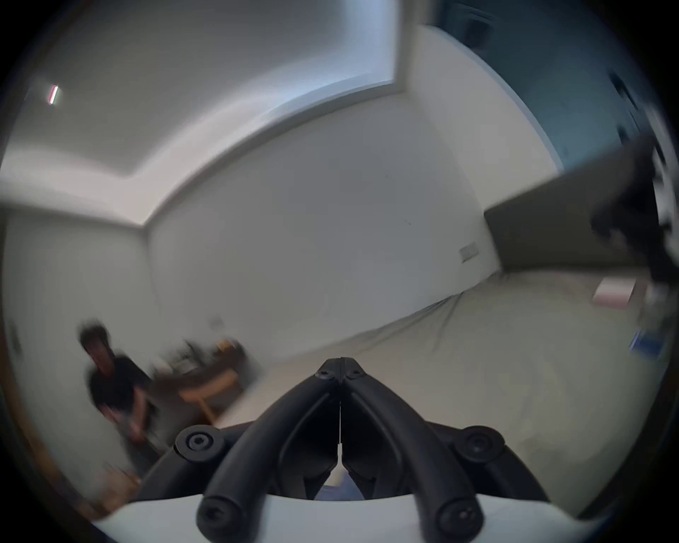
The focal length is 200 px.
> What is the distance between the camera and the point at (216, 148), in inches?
56.1 inches
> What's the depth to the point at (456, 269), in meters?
1.367 meters
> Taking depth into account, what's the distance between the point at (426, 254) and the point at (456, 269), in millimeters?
277 millimeters
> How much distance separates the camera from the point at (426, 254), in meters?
1.388 meters
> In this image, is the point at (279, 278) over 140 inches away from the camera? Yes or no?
No
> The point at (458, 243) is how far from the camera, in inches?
53.6 inches
